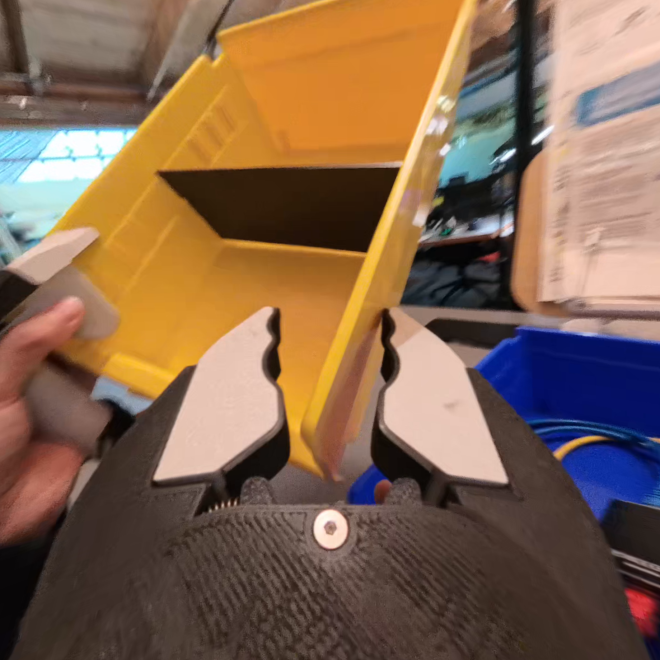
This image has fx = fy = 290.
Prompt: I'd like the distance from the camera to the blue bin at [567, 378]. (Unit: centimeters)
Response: Roughly 31.4 centimeters

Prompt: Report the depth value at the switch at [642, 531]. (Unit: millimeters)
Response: Roughly 172 millimeters

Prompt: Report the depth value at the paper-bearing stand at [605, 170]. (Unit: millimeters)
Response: Roughly 347 millimeters

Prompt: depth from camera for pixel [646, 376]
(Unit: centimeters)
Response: Roughly 26.5 centimeters

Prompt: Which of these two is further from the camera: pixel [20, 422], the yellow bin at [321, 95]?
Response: The yellow bin at [321, 95]

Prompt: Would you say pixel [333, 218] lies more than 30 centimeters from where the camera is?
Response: No

